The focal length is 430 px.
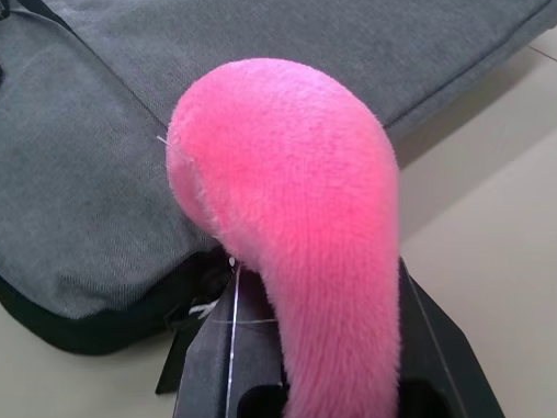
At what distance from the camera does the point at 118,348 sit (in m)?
0.134

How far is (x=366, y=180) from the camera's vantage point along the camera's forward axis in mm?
62

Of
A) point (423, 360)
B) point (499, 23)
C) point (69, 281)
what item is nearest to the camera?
point (423, 360)

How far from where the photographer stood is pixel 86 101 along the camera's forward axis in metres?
0.160

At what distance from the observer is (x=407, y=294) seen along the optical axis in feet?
0.237

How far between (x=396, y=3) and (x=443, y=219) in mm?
86

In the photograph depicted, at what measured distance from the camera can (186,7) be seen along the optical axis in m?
0.174

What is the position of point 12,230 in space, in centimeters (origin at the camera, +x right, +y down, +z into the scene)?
(-8.3, 0.7, 13.2)

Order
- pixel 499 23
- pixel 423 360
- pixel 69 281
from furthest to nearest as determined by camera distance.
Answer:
1. pixel 499 23
2. pixel 69 281
3. pixel 423 360

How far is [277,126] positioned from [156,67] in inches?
4.37

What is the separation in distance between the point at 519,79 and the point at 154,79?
0.171 meters

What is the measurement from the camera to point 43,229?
13.1 centimetres

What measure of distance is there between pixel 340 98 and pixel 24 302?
111 millimetres

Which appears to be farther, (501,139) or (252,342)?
(501,139)

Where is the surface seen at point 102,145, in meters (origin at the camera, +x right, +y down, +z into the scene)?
(-0.060, -0.022, 0.146)

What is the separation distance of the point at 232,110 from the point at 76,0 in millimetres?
172

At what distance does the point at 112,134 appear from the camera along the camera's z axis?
14.8 centimetres

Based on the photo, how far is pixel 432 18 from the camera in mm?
166

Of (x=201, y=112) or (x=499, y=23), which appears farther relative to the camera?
(x=499, y=23)

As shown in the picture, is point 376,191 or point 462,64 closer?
point 376,191

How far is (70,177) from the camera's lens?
0.141 metres

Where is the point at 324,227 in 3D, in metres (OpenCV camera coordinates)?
(0.006, 0.002, 0.058)

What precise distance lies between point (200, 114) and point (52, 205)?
8.7 cm
